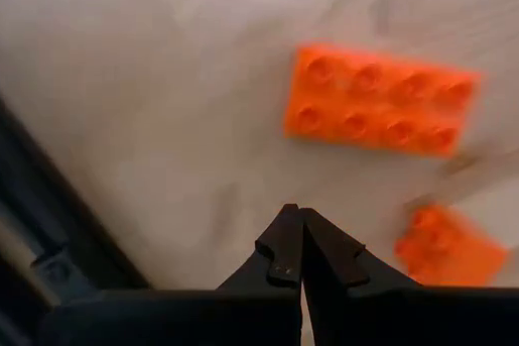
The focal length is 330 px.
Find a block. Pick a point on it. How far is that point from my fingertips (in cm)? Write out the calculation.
Where the fingertips would meet: at (296, 225), depth ≈ 11.0 cm
Block: at (374, 100), depth ≈ 12.3 cm
Forward = object depth - fingertip depth = 12.3 - 11.0 = 1.3 cm
Right of the fingertips ≈ 3.1 cm
Down from the fingertips ≈ -4.4 cm
Straight-line distance = sqrt(forward^2 + right^2 + down^2) = sqrt(1.3^2 + 3.1^2 + (-4.4)^2) = 5.5 cm
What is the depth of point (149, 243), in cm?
16.6
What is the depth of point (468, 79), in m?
0.12
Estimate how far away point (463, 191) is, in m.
0.15
